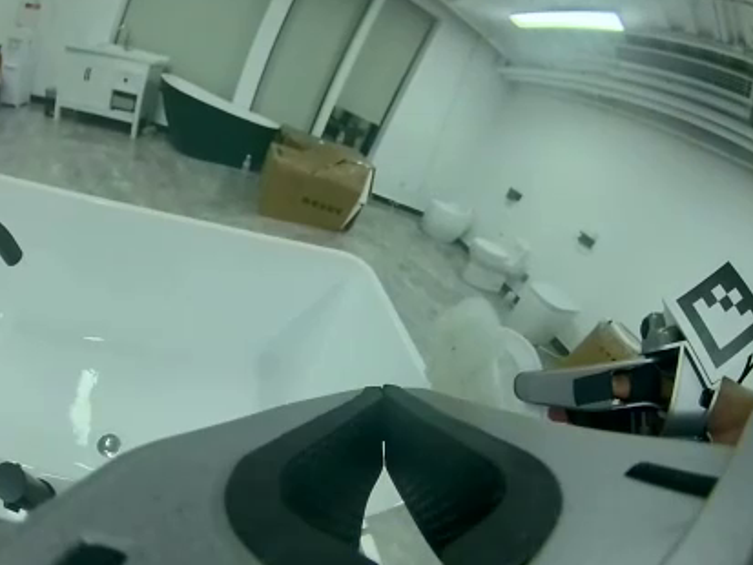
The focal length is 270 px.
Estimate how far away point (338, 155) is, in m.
2.154
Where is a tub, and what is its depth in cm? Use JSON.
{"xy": [135, 325], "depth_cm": 68.6}
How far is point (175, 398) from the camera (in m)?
0.673
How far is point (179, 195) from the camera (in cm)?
175.1
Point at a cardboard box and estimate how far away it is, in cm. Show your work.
Position in the image: (314, 181)
Edges: (265, 167), (365, 200)
Size in the image = sqrt((365 - 265)**2 + (200 - 167)**2) = 105 px
Physical size ~ 83.5 cm
Distance = focal length * physical size / size in the image = 270 * 83.5 / 105 = 214.7 cm
